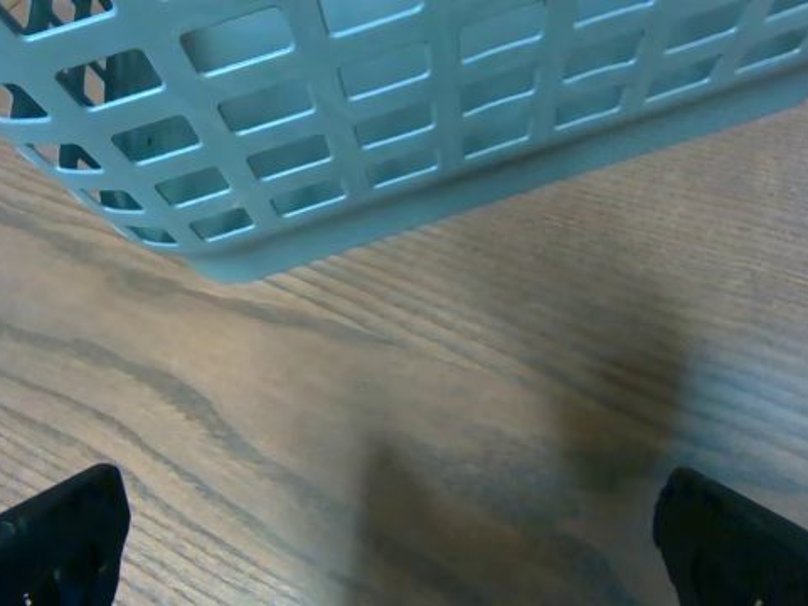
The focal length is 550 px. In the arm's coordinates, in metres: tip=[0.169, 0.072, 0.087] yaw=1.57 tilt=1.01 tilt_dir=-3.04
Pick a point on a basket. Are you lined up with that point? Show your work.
Basket: pixel (270, 128)
Where the gripper would land if lowered straight down: (432, 563)
Offset right in the picture ≈ -0.036 m
Offset up in the picture ≈ 0.108 m
Picture right, in the arm's axes = (cos(yaw), sin(yaw)) = (cos(1.57), sin(1.57)) = (0.001, 1.000)
Picture up, in the arm's axes = (-sin(yaw), cos(yaw)) = (-1.000, 0.001)
Move = offset right * picture right + offset up * picture up = -0.036 * (0.001, 1.000) + 0.108 * (-1.000, 0.001) = (-0.108, -0.036) m
New position = tip + move = (0.169, 0.072) + (-0.108, -0.036) = (0.061, 0.036) m
Length of the move = sqrt((-0.108)^2 + (-0.036)^2) = 0.114 m
Lined up (within 0.02 m)? 0.114 >= 0.02, so no
